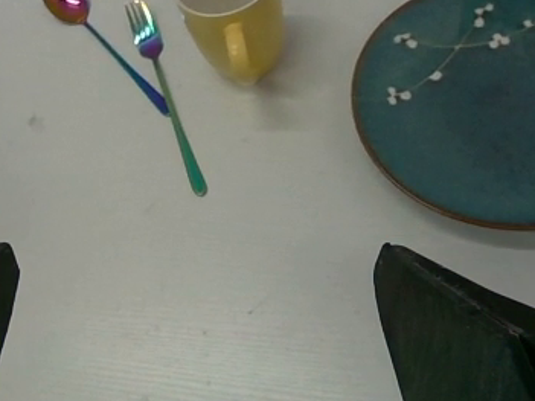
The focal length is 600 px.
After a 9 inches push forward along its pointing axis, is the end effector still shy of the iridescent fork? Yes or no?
Yes
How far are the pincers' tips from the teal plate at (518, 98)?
15.3 inches
